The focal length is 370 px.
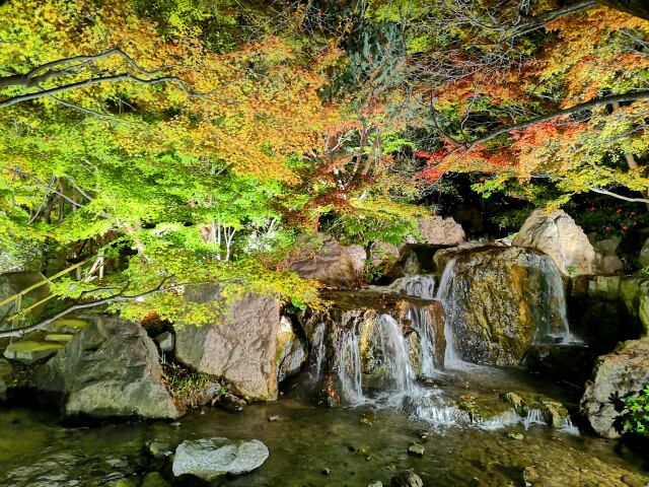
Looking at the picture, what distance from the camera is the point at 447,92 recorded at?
11406 mm

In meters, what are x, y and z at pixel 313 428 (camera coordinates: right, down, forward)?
(-0.20, 3.55, 7.03)

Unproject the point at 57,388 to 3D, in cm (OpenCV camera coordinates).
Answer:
(-539, 291, 739)

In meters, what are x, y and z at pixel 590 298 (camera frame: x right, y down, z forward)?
(8.25, 1.71, 11.36)

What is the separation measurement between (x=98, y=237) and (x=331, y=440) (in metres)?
11.6

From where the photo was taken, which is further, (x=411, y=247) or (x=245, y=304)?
(x=411, y=247)

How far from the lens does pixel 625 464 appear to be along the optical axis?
19.9 ft

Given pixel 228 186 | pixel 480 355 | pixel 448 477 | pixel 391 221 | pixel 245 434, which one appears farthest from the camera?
pixel 391 221

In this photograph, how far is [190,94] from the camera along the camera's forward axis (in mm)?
4824

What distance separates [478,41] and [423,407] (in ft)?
32.7

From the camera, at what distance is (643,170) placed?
12008 millimetres

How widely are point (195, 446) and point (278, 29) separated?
38.6ft

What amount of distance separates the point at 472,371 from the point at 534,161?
20.0 feet

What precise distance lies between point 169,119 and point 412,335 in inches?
318

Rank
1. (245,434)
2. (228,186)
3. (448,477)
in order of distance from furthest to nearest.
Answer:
(228,186)
(245,434)
(448,477)

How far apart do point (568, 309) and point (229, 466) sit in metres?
11.3

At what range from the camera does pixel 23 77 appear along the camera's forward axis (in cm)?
364

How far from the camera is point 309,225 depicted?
11.7 metres

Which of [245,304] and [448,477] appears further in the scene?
[245,304]

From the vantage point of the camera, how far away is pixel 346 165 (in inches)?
592

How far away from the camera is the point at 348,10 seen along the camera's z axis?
12.5 m

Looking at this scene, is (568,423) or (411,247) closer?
(568,423)

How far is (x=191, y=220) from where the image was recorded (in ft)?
28.5
